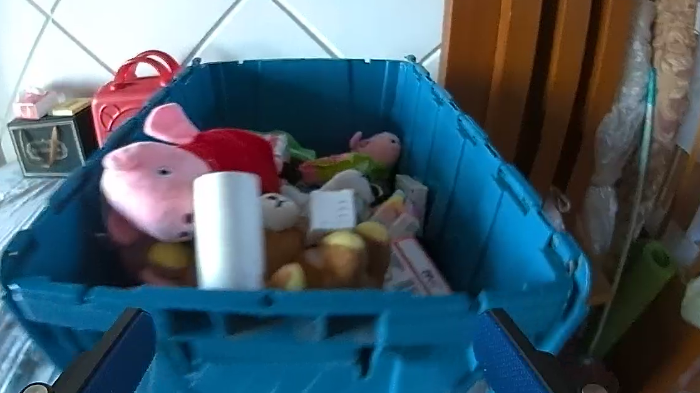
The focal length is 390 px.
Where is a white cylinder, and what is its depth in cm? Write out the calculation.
Position in the image: (230, 246)
Edge pixels: (194, 231), (263, 230)
Apparent span = sqrt((263 - 194)^2 + (231 - 230)^2) = 69 px
Real span: about 4.7 cm
Depth = focal length * real span / apparent span = 390 * 4.7 / 69 = 26.6 cm
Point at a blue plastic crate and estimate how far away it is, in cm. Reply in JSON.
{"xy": [317, 365], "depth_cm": 23.0}
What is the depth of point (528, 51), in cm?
71.4
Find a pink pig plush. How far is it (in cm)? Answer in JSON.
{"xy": [146, 184], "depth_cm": 27.1}
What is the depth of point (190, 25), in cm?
83.5
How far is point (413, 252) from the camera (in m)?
0.38
